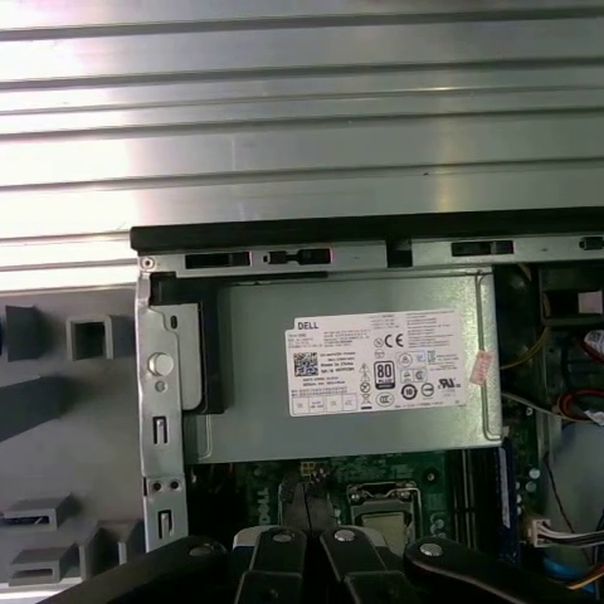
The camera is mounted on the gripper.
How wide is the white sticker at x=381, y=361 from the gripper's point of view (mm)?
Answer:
42 millimeters
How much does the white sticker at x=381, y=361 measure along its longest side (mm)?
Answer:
76 millimeters
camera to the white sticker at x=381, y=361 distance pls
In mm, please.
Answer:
216 millimeters
